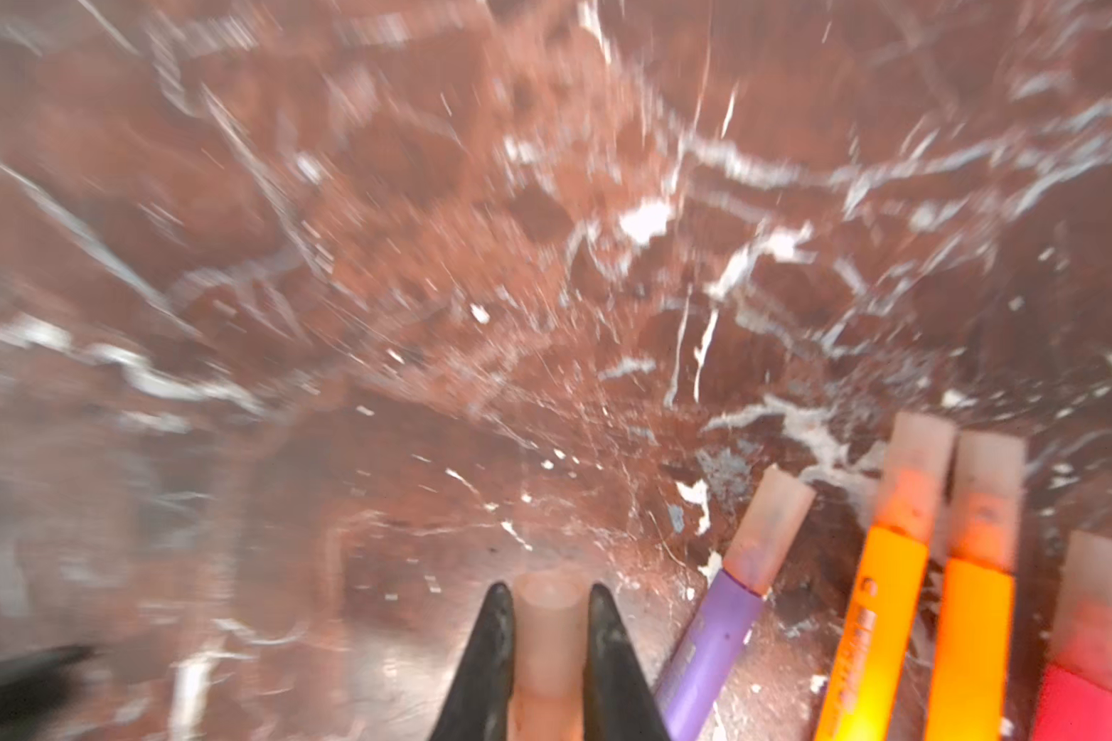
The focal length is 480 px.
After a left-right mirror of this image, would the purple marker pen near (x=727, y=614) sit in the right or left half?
left
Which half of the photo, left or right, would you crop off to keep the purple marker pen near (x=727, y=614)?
left
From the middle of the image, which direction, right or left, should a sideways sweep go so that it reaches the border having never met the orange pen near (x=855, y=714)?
left
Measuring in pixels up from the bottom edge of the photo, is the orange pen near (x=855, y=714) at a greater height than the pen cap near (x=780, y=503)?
no
